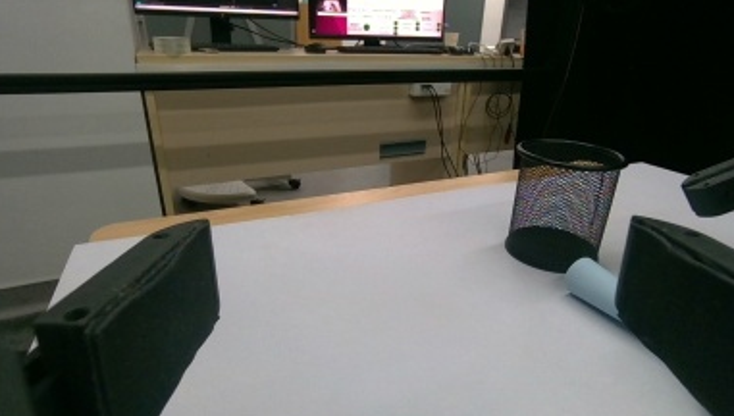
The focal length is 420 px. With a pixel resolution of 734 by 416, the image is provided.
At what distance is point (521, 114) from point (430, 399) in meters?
1.46

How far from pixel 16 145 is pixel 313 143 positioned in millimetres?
871

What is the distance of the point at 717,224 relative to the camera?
0.46 meters

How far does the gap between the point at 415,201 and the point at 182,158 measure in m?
1.12

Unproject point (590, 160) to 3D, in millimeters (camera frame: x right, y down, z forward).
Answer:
(202, -43, 374)

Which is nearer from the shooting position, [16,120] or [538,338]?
[538,338]

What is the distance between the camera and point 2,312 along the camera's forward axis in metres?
1.31

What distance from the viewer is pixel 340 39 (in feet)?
5.79

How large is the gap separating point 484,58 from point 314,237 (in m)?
1.49

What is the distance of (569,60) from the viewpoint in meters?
1.42

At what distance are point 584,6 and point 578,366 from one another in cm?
147.5

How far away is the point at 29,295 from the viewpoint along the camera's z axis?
1.33 meters

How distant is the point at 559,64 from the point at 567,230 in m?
1.31

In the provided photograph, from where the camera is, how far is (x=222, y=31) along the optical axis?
5.633ft

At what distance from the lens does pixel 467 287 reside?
33.7 centimetres

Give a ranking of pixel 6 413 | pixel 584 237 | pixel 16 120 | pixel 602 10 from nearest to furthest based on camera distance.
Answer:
pixel 6 413, pixel 584 237, pixel 16 120, pixel 602 10

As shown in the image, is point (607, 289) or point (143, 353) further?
point (607, 289)

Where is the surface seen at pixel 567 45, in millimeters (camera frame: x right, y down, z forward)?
(685, -557, 1413)

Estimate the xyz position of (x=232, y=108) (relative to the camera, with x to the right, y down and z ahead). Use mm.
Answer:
(-444, -327, 1382)

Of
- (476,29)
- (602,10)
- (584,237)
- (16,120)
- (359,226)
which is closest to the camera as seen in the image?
(584,237)

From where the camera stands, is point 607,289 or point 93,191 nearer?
point 607,289

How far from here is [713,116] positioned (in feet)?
4.02

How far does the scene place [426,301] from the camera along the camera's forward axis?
1.046 ft
